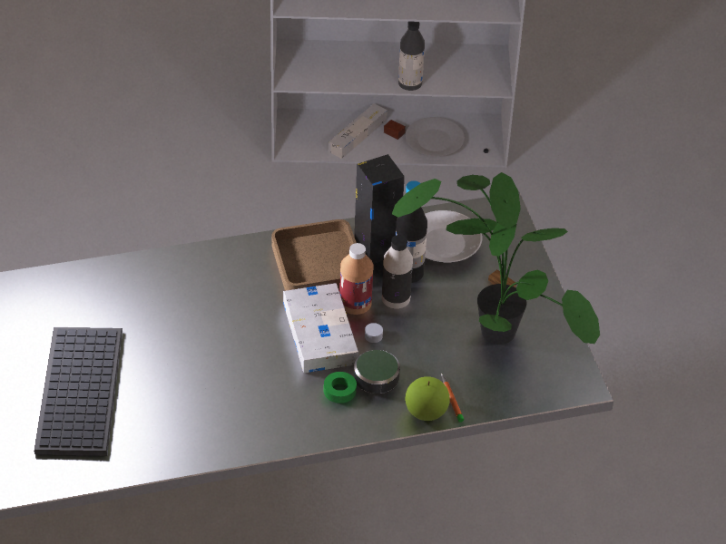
- Tell me the distance from the camera to the can at (x=377, y=371). (in meters)
- 3.47 m
- Could you estimate how far the box at (x=320, y=327) is from the camera in meters?
- 3.54 m
- Report the depth value at the bottle at (x=357, y=280). (in meters)
- 3.55 m
